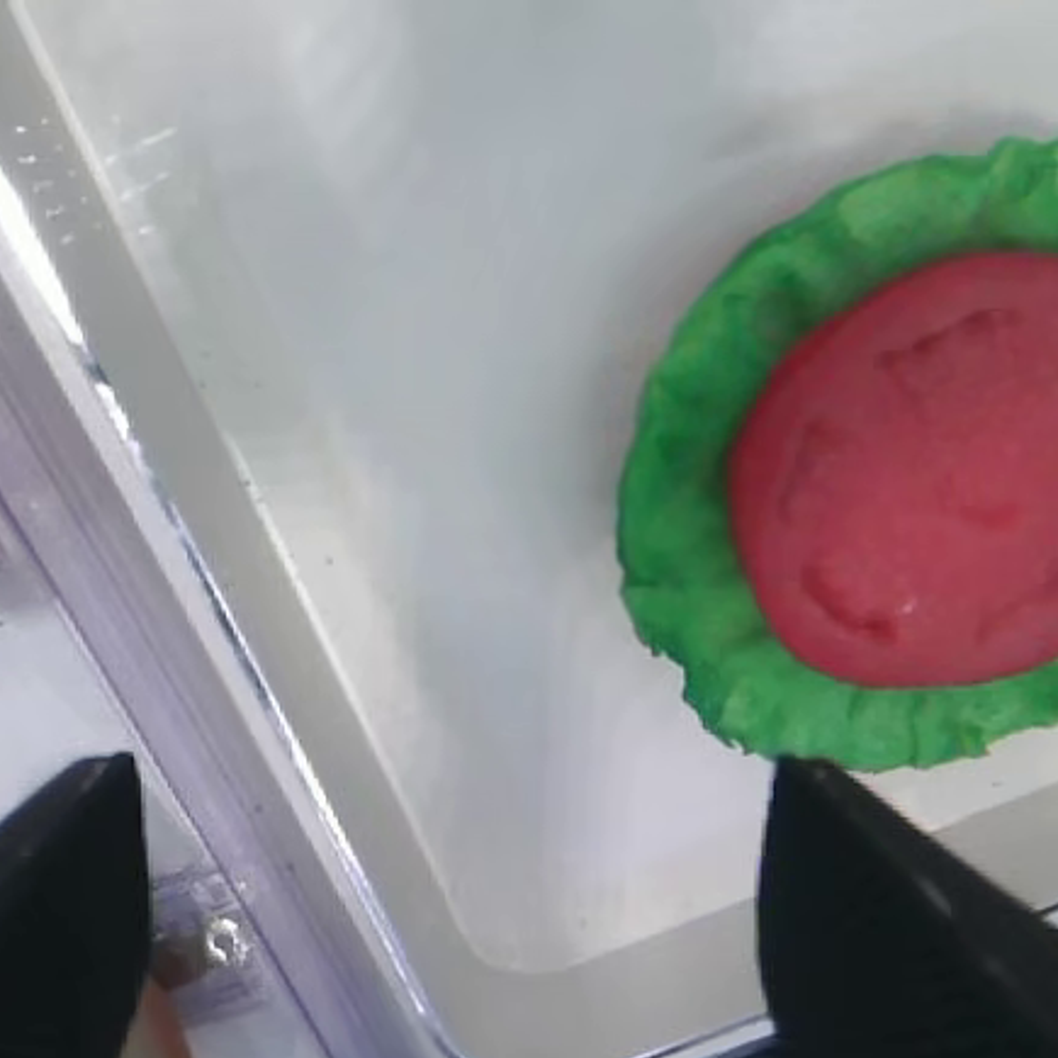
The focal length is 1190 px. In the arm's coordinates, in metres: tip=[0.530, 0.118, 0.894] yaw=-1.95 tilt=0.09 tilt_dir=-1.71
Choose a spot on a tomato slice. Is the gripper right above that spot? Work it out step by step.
Tomato slice: pixel (969, 465)
Where the gripper would land: (396, 477)
Offset right in the picture ≈ 0.095 m
Offset up in the picture ≈ 0.009 m
Picture right, in the arm's axes = (cos(yaw), sin(yaw)) = (cos(-1.95), sin(-1.95)) = (-0.370, -0.929)
Picture up, in the arm's axes = (-sin(yaw), cos(yaw)) = (0.929, -0.370)
Move = offset right * picture right + offset up * picture up = 0.095 * (-0.370, -0.929) + 0.009 * (0.929, -0.370) = (-0.027, -0.092) m
Target = tip + move = (0.530, 0.118) + (-0.027, -0.092) = (0.503, 0.026) m
Distance to move = sqrt((-0.027)^2 + (-0.092)^2) = 0.096 m
Lined up (within 0.02 m)? 0.096 >= 0.02, so no
